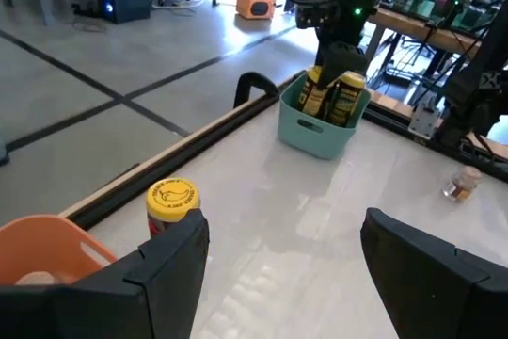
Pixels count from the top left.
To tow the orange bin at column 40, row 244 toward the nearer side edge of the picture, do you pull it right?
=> no
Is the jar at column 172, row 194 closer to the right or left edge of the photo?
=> left
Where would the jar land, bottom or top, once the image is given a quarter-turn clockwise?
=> top
